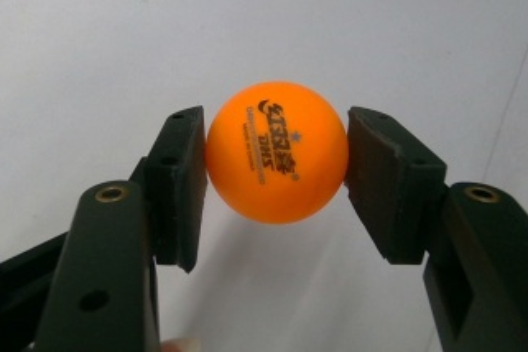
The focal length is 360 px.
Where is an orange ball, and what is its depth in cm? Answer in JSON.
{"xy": [275, 147], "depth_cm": 8.6}
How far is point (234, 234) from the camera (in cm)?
15.4
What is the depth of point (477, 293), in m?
0.062
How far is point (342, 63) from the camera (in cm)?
20.8
